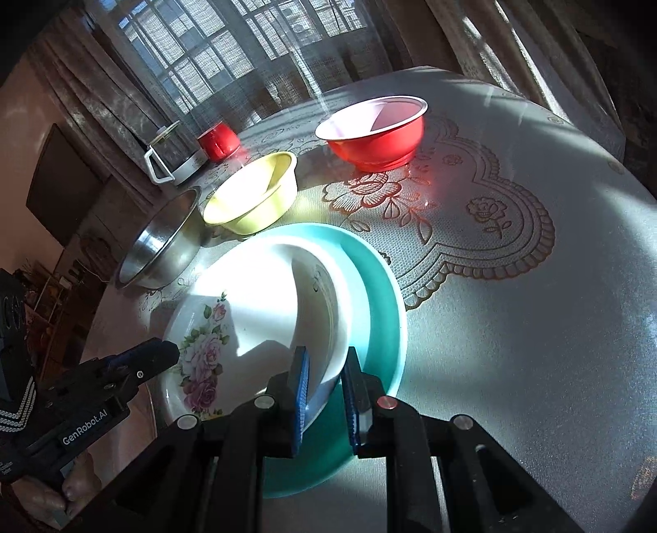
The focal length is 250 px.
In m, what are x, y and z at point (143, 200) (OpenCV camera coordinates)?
(-0.966, -0.466, 1.051)

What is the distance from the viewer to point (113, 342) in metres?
0.285

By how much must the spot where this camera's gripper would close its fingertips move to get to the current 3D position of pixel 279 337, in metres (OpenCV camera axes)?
(-0.029, -0.004, 0.027)

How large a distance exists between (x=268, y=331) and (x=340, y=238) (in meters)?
0.081

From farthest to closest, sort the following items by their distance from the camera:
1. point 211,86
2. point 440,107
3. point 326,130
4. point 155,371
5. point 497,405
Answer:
point 211,86
point 440,107
point 326,130
point 155,371
point 497,405

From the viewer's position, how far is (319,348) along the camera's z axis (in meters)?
0.135

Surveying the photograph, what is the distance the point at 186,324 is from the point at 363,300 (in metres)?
0.141

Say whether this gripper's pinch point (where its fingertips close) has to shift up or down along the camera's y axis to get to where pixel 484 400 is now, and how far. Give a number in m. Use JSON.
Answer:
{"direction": "down", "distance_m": 0.018}

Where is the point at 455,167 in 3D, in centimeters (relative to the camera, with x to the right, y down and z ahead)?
(12.1, -10.9, 18.9)

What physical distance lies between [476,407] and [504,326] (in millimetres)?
45

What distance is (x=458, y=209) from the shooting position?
0.162m

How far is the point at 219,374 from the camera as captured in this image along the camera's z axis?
158 millimetres

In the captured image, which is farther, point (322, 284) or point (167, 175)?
point (167, 175)

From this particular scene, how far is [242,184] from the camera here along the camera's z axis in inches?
11.02

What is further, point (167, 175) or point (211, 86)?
point (211, 86)

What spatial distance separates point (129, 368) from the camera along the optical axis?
11.8cm

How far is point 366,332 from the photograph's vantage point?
136 mm

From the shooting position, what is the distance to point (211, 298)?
0.193 m

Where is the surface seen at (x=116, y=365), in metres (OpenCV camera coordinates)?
(-0.134, 0.052, 0.117)

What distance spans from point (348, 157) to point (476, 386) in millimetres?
213

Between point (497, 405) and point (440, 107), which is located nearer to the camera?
point (497, 405)

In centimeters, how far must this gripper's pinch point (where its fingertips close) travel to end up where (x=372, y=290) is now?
4.7

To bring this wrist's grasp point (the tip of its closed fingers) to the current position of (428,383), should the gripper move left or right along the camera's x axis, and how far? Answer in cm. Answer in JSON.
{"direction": "right", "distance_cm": 5.1}

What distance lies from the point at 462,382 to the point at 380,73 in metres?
1.068

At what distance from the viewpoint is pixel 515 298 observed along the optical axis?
0.112m

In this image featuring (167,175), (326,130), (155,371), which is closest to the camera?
(155,371)

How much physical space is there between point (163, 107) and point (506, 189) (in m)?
1.202
